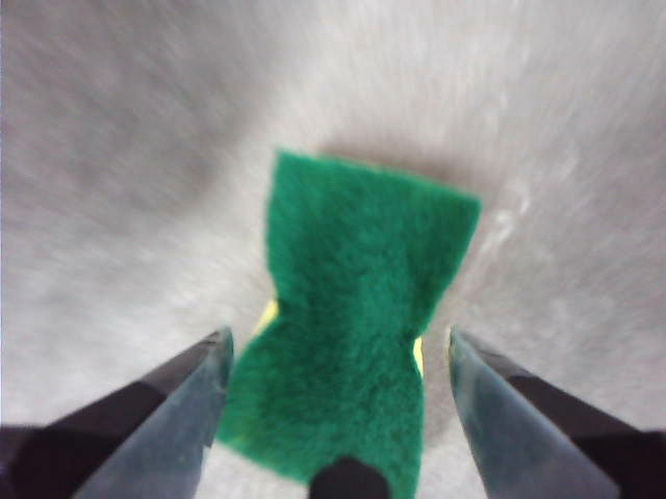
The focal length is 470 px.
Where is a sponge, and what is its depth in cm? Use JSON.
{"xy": [368, 241], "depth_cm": 14.3}
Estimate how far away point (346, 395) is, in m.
0.143
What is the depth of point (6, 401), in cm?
18.7
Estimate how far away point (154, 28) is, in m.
0.186
